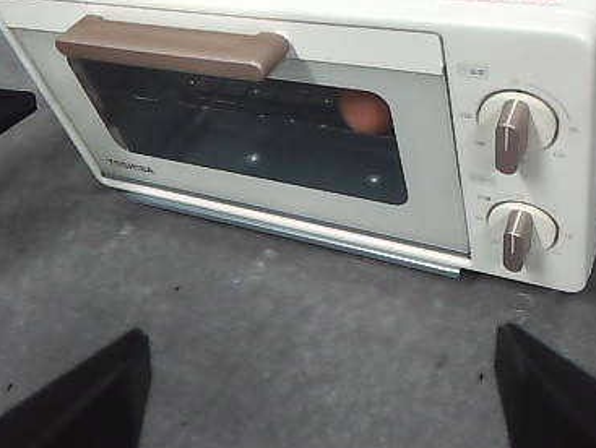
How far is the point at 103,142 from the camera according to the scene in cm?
53.4

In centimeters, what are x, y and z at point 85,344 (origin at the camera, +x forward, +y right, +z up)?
(50.5, -14.3, -8.1)

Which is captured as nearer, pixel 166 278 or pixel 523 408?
pixel 523 408

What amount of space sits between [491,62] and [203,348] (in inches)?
10.54

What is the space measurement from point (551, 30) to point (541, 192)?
0.097m

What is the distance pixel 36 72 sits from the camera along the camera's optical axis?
19.52 inches

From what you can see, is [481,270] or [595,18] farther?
[481,270]

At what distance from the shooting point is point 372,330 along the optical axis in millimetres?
459

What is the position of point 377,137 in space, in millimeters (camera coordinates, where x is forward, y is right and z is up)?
(402, 44, 48)

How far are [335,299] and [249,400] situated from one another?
0.276 feet

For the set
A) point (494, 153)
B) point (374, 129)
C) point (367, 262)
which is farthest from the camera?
point (367, 262)

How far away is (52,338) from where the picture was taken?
51.5cm

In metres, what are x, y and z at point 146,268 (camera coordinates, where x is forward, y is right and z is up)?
(0.539, -0.109, -0.032)

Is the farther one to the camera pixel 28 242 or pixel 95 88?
pixel 28 242

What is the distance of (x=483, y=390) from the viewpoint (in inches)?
16.40

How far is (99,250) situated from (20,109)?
128 millimetres

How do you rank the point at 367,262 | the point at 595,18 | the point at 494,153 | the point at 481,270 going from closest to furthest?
the point at 595,18
the point at 494,153
the point at 481,270
the point at 367,262

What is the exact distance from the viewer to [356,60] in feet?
1.142

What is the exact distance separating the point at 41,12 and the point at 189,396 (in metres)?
0.248

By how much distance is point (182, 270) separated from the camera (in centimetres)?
52.9

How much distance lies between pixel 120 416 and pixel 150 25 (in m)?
0.318

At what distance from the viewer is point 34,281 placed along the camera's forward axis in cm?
55.5

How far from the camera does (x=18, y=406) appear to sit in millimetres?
97
